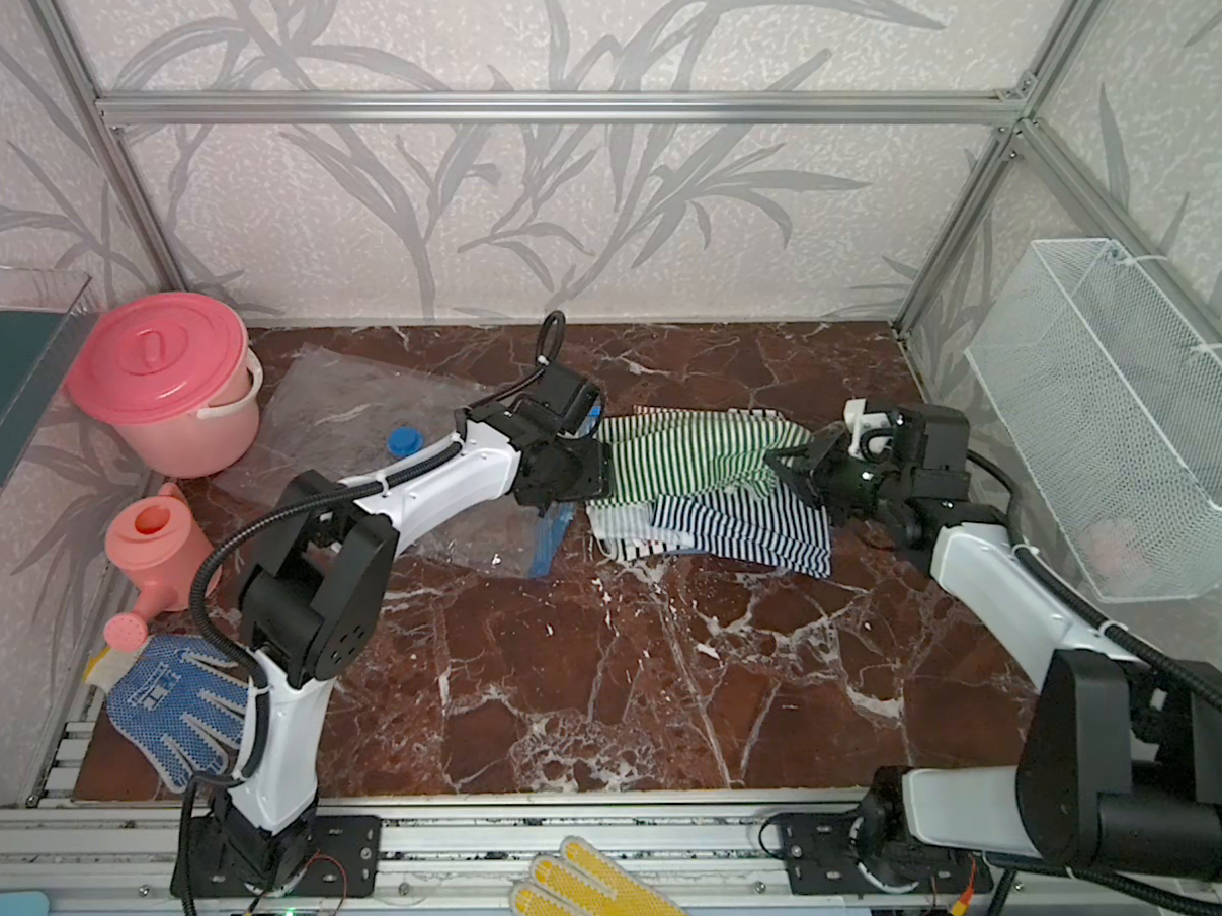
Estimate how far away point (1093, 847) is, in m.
0.422
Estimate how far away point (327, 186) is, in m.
1.074
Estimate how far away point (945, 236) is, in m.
1.121
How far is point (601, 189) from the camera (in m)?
1.088
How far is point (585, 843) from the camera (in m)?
0.764
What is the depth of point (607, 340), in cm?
121.4
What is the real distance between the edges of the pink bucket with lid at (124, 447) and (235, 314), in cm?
22.5
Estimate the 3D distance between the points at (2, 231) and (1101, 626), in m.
1.058
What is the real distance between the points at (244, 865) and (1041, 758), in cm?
65.3
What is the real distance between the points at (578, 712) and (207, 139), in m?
0.877
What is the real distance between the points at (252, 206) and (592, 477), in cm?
65.3
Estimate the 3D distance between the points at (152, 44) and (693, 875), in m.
1.114
